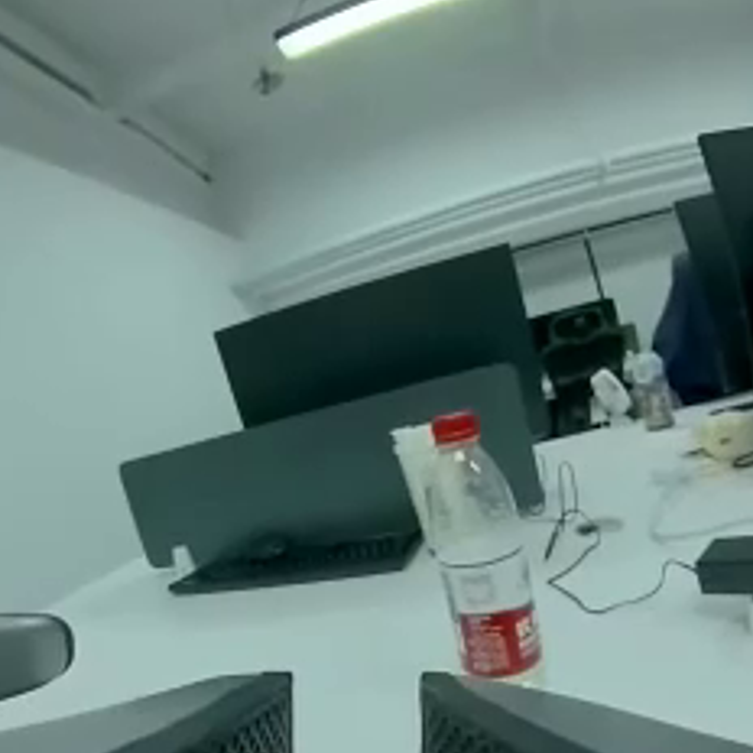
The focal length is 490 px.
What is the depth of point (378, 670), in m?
0.46
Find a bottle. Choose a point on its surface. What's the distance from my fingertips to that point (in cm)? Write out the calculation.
Where the fingertips would meet: at (336, 661), depth ≈ 10.7 cm
Bottle: at (475, 524), depth ≈ 32.1 cm
Ahead = object depth − fingertip depth = 32.1 − 10.7 = 21.4 cm
Right of the fingertips ≈ 8.0 cm
Down from the fingertips ≈ 1.0 cm
Distance = √(ahead² + right² + down²) = √(21.4² + 8.0² + 1.0²) = 22.9 cm
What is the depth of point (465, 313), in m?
0.88
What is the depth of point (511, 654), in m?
0.32
